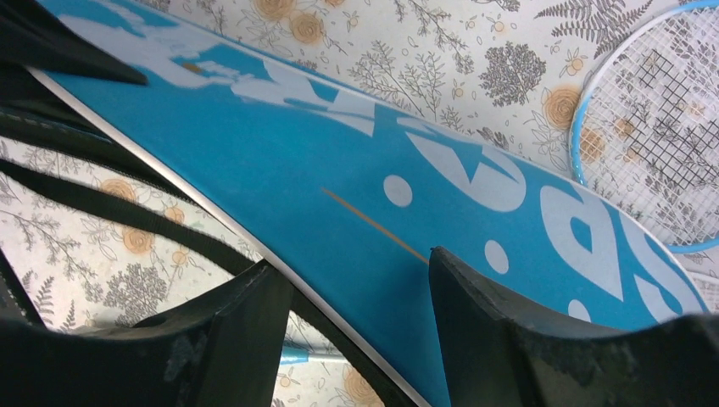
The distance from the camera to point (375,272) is 5.6 inches.
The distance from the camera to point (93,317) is 13.3 inches.
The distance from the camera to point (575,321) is 3.0 inches.
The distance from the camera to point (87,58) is 5.3 inches.
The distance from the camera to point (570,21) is 13.3 inches.
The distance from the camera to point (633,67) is 13.3 inches.
